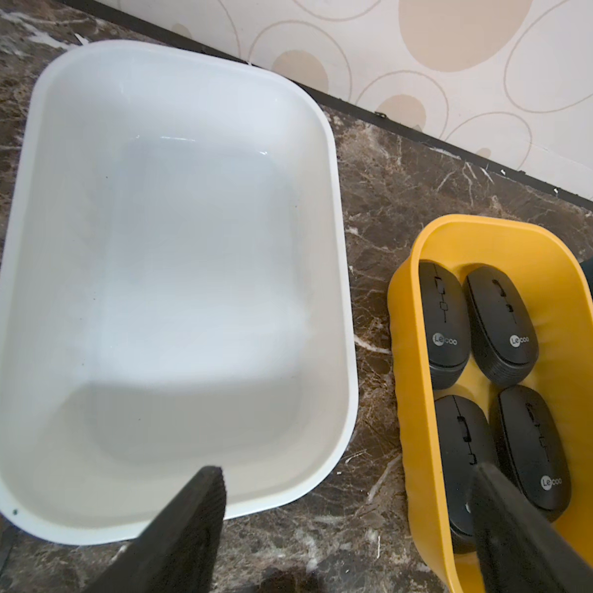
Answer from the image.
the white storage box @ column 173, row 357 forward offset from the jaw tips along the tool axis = 116 millimetres
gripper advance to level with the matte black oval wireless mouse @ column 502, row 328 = 171 millimetres
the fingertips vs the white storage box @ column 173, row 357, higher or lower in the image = Lower
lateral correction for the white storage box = 113 millimetres to the left
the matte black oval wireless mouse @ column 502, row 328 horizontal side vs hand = Right
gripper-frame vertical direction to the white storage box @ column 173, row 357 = Down
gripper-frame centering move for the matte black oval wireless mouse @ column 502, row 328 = 130 millimetres to the right and 57 millimetres down
